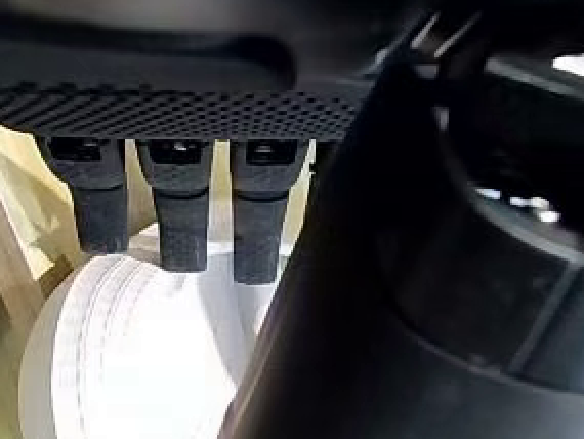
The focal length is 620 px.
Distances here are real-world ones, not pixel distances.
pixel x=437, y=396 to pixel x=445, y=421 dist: 3 millimeters
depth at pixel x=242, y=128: 81 millimeters
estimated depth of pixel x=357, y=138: 62 millimeters
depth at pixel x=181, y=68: 65 millimeters
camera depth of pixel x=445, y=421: 61 millimeters
